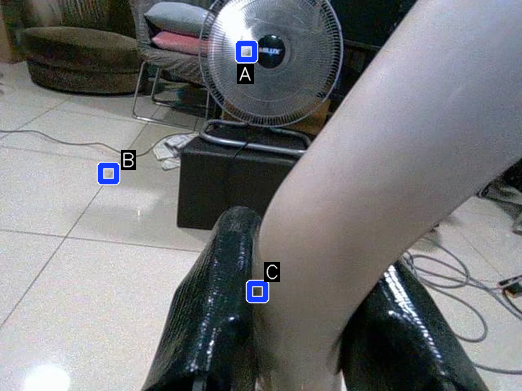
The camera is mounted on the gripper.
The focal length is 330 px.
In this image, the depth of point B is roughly 1.300m.
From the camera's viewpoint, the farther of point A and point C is point A.
